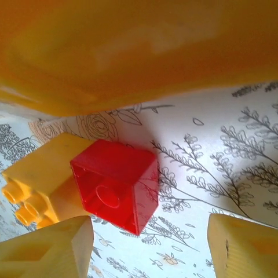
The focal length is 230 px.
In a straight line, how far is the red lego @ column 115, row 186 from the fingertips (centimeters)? 2.2 cm
